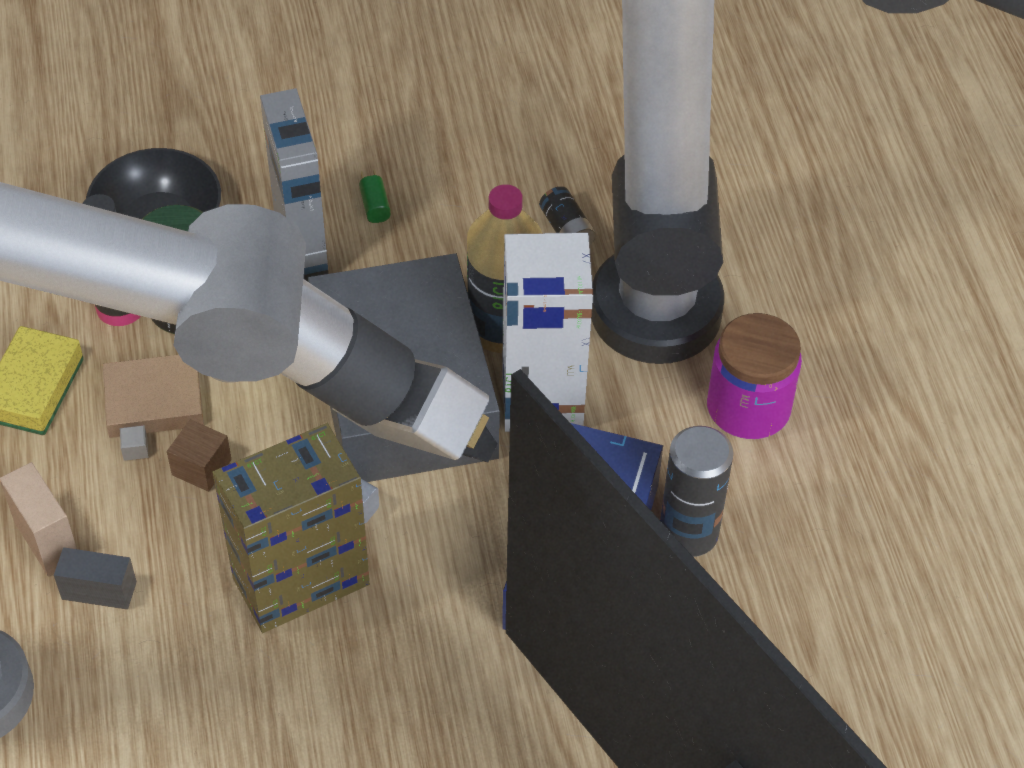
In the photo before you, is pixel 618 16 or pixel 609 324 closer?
pixel 609 324

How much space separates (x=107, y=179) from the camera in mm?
2001

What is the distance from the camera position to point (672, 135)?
1692mm

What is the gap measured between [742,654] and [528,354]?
1.797ft

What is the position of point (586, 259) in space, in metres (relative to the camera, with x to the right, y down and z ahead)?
(0.063, -0.106, 1.725)

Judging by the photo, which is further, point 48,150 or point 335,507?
point 48,150

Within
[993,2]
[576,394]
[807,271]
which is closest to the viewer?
[993,2]

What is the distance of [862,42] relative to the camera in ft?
7.107

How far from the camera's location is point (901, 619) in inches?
68.88

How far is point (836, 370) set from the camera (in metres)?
1.907

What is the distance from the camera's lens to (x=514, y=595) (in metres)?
1.584

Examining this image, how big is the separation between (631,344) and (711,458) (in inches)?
9.23

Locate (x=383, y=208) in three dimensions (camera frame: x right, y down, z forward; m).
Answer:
(-0.126, -0.172, 1.991)

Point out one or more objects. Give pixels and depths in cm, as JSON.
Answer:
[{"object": "sponge", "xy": [36, 378], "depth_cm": 185.2}, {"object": "block", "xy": [95, 578], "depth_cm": 171.6}]

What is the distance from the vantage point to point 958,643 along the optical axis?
1.736m

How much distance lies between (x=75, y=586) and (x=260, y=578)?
0.177 m

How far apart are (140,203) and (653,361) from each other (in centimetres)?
53.8

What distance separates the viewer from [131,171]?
79.34 inches
